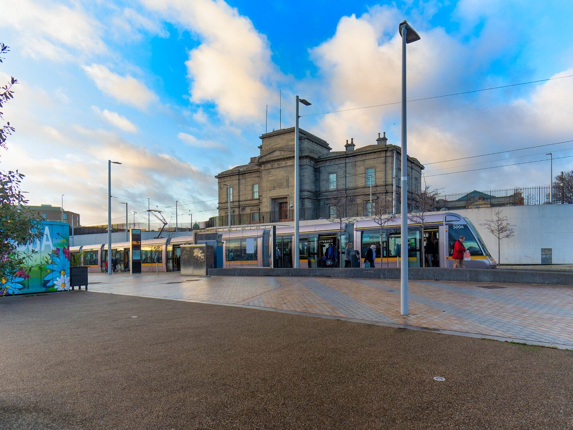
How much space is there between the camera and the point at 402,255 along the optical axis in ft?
29.2

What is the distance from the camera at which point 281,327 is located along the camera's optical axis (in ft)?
24.3

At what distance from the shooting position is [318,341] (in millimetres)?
6309

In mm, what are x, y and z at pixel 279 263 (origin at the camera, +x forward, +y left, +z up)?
(25188, 541, -3509)

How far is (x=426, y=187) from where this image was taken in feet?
92.1

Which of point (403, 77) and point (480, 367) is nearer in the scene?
point (480, 367)

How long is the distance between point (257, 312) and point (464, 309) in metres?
5.40

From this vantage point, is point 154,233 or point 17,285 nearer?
point 17,285

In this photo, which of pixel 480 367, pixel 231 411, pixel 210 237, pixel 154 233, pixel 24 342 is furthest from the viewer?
pixel 154 233

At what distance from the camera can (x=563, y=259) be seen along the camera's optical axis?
1019 inches

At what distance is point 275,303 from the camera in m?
10.7

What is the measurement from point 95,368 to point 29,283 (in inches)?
507

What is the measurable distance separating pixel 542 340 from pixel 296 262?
1482 cm

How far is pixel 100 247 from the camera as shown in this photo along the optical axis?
37719mm

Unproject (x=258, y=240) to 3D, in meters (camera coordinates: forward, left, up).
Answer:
(25.78, 2.05, -1.89)

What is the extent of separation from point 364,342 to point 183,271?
65.1ft

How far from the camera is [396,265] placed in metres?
20.5

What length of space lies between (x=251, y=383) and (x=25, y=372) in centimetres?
330

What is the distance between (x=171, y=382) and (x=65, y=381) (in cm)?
145

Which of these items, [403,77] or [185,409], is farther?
[403,77]

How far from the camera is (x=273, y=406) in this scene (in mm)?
3754

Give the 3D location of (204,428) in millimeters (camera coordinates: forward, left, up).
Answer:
(3316, 780, -2041)

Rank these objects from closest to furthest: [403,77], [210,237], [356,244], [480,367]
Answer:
[480,367] → [403,77] → [356,244] → [210,237]
